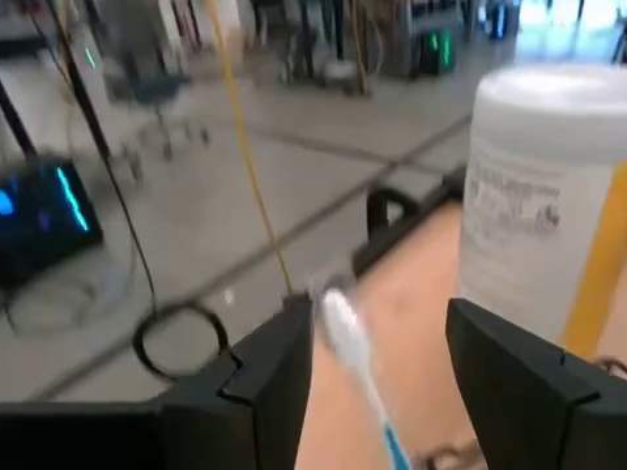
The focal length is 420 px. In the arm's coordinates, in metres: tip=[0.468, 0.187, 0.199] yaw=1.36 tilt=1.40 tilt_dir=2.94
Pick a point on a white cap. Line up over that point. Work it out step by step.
White cap: at (584, 112)
Going straight down, the gripper lands: below the picture
Offset right in the picture: about 0.116 m
Offset up in the picture: about 0.133 m
Picture right, in the arm's axes = (cos(yaw), sin(yaw)) = (cos(1.36), sin(1.36)) = (0.209, 0.978)
Picture up, in the arm's axes = (-sin(yaw), cos(yaw)) = (-0.978, 0.209)
Move = offset right * picture right + offset up * picture up = 0.116 * (0.209, 0.978) + 0.133 * (-0.978, 0.209) = (-0.106, 0.141) m
Target = tip + move = (0.468, 0.187) + (-0.106, 0.141) = (0.362, 0.328) m
Distance to move = sqrt((-0.106)^2 + 0.141^2) = 0.176 m
Lined up before the move (within 0.02 m)? 0.176 >= 0.02, so no
